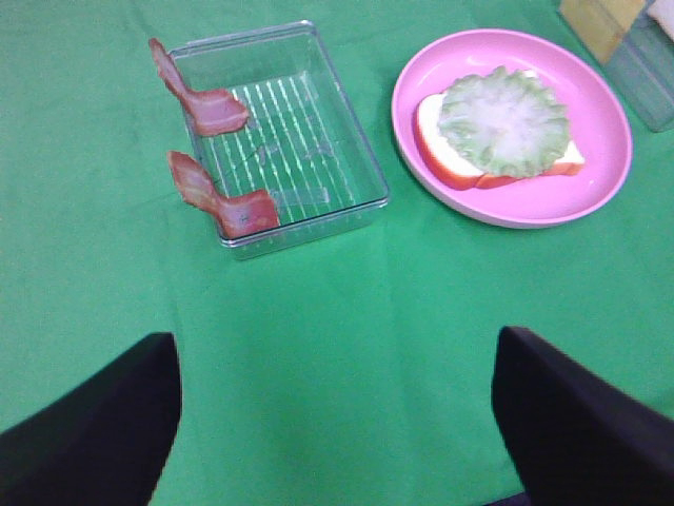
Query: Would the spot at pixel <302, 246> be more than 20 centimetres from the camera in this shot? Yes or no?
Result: Yes.
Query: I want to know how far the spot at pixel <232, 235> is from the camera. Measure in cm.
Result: 40.6
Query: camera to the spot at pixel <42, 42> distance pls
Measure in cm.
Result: 49.4
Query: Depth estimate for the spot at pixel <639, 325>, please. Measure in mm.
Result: 416
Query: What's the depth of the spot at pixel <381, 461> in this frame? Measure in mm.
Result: 358
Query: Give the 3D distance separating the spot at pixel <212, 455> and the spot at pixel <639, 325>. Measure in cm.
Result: 33.9
